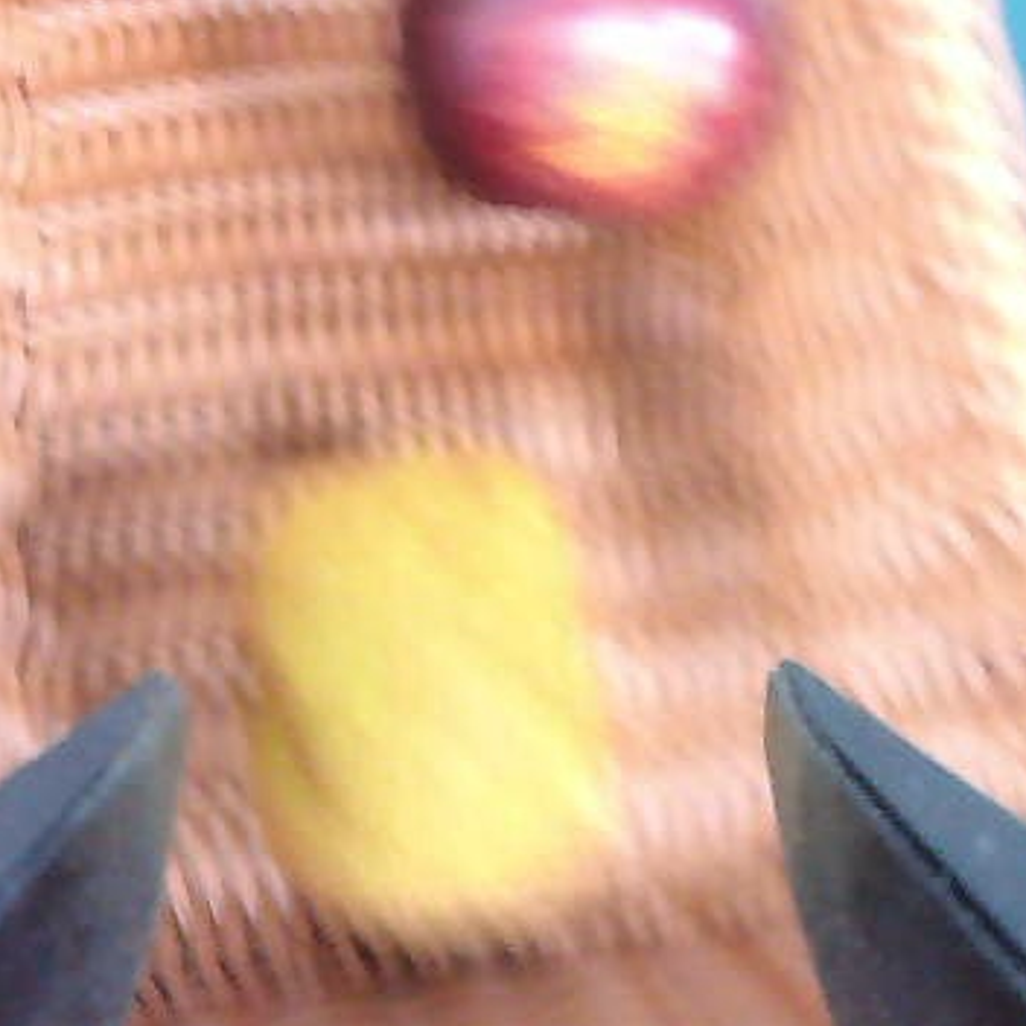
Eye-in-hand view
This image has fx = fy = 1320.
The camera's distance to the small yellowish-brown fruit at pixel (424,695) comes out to 7.0 inches.
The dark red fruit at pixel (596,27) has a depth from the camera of 8.0 inches.
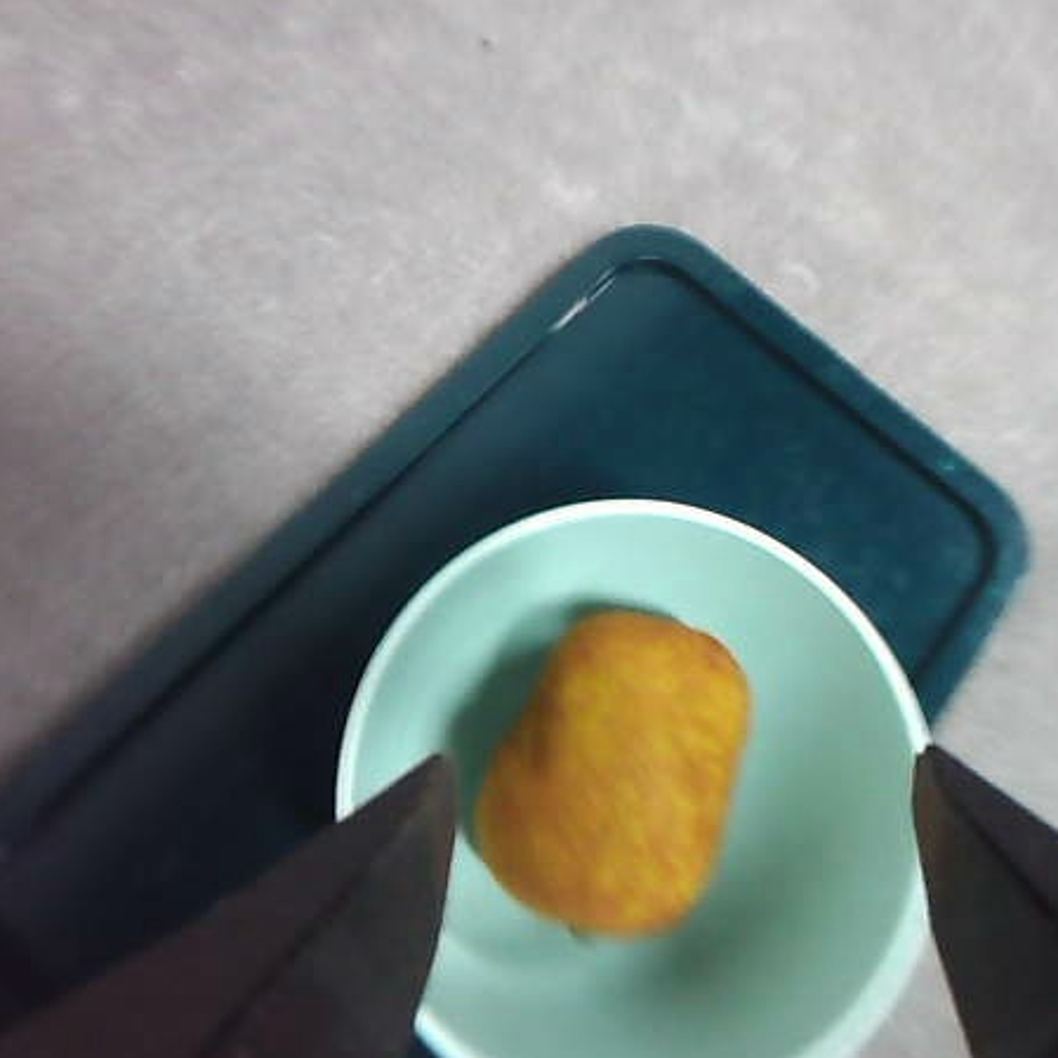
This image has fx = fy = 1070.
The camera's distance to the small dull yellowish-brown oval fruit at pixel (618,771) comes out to 8.8 inches.
